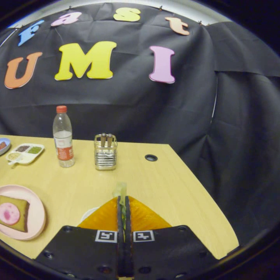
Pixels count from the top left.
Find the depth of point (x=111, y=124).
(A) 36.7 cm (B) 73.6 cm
B
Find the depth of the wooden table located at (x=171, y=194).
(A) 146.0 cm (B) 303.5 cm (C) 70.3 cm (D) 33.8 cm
D
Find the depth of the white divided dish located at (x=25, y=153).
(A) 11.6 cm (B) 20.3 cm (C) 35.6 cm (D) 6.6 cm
C
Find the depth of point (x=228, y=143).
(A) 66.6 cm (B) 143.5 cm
A
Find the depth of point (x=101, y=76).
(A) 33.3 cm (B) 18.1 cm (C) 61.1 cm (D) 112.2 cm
C
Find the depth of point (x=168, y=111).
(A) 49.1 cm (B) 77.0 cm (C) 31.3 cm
B
